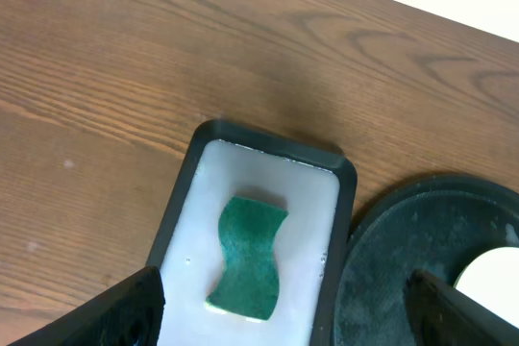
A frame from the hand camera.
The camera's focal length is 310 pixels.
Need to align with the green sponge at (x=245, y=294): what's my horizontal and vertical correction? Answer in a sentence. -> The move is 3.8 cm left and 16.9 cm down.
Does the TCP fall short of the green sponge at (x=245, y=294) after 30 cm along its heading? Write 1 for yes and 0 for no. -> 0
